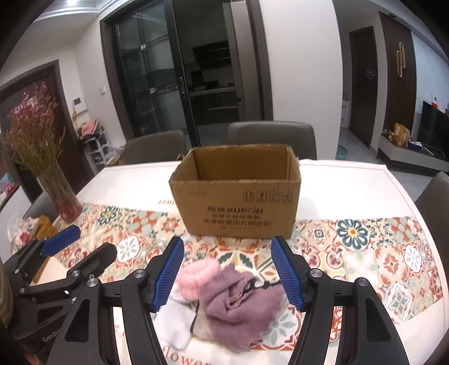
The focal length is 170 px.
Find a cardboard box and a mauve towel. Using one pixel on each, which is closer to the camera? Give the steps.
Cardboard box: at (228, 190), depth ≈ 28.3 cm
Mauve towel: at (239, 318), depth ≈ 19.1 cm
Comparison: 19.1 < 28.3
Closer to the camera: mauve towel
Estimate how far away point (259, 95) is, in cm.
129.2
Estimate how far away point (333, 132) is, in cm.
120.3
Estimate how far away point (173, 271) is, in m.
0.095
